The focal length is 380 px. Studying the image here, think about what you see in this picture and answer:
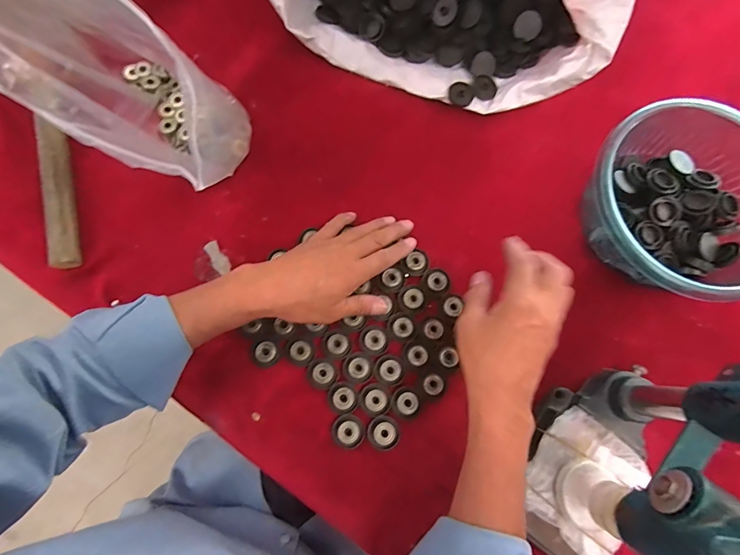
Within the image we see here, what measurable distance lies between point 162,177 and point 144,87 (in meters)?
0.124

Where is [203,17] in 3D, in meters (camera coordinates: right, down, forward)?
(-0.223, -0.347, 0.510)

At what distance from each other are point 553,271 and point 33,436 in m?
0.432

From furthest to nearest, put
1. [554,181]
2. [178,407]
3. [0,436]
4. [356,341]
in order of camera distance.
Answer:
[178,407] > [554,181] > [356,341] > [0,436]

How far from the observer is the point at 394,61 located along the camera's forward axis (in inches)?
19.18

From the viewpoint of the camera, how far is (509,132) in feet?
1.576

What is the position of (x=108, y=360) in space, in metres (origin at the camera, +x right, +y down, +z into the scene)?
(-0.221, 0.070, 0.322)

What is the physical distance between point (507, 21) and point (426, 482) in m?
0.560

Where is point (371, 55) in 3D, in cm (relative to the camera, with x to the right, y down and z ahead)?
(0.2, -28.1, 48.3)

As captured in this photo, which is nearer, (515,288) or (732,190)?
(515,288)

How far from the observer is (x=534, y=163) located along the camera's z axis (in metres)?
0.474

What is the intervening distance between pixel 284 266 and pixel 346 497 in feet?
0.801

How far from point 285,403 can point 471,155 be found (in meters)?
0.365

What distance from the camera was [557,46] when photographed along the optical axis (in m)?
0.501

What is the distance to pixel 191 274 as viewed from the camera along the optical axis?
436 millimetres

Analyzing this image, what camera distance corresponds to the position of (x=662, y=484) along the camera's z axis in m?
0.250

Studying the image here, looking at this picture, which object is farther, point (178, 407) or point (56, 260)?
point (178, 407)

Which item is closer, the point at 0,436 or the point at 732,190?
the point at 0,436

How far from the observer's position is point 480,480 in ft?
0.962

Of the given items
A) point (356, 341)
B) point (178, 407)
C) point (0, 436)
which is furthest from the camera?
point (178, 407)

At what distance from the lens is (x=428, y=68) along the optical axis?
496 millimetres

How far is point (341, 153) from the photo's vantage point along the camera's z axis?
1.570 ft

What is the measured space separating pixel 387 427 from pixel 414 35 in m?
0.477
